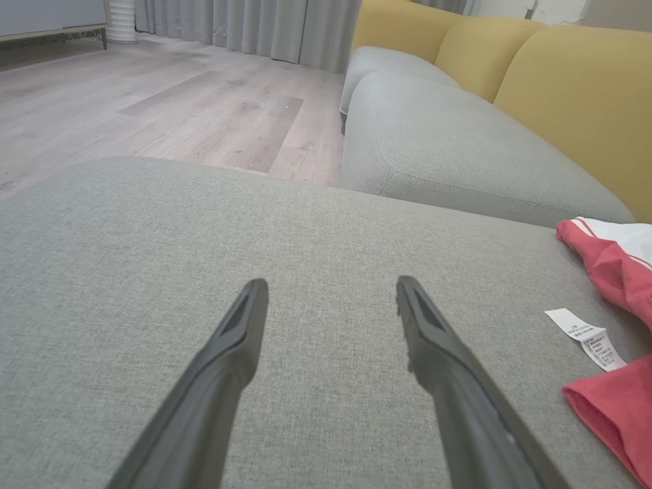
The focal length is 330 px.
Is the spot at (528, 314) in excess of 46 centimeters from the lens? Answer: no
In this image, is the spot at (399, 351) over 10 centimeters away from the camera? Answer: yes
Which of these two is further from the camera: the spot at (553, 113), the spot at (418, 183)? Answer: the spot at (553, 113)
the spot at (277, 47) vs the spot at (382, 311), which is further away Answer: the spot at (277, 47)
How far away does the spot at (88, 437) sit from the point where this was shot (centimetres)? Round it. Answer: 14 centimeters
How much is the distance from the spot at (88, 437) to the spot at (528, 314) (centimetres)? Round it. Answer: 28 centimeters
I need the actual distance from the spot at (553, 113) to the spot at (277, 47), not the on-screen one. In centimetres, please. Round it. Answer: 302 centimeters
